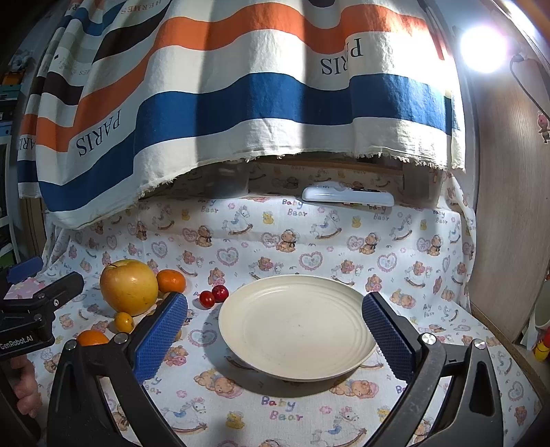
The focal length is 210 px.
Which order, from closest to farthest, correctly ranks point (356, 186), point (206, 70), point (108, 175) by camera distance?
point (206, 70), point (108, 175), point (356, 186)

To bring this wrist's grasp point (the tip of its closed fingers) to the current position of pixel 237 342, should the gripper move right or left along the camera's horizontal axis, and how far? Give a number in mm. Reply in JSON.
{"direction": "left", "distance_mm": 41}

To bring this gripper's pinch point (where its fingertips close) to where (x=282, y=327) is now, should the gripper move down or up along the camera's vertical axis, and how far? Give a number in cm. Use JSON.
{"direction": "down", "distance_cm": 7.9}

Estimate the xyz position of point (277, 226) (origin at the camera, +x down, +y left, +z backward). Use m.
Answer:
(-0.008, -0.004, -0.305)

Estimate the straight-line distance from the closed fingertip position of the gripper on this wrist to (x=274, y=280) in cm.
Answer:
18.9

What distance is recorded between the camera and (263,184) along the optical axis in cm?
39.3

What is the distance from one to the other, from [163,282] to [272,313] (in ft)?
0.541

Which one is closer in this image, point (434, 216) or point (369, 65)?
point (369, 65)

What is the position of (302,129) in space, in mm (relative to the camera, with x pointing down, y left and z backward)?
(-146, -39, -273)

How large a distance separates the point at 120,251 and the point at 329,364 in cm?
40.9

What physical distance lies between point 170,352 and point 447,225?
45.7 cm

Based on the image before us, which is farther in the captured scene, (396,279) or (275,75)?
(396,279)

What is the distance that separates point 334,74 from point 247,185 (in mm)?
247

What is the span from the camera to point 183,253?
33.2 centimetres

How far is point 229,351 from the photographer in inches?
7.93

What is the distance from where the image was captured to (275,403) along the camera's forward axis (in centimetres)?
14.1

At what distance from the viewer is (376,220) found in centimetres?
29.4

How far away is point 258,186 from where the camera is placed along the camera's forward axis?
38.6 cm

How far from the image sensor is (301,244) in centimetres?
31.4

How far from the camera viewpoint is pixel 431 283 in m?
0.278

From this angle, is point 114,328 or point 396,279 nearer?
point 114,328

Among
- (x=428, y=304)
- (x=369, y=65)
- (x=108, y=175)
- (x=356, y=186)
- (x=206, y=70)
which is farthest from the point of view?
(x=356, y=186)

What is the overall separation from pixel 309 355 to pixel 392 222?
228 millimetres

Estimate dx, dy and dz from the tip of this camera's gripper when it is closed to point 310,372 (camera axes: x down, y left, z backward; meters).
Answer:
(0.100, -0.033, -0.042)

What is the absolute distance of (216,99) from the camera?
0.782 ft

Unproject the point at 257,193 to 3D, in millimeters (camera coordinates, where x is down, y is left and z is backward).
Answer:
(-68, 30, -364)

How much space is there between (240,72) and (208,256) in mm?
278
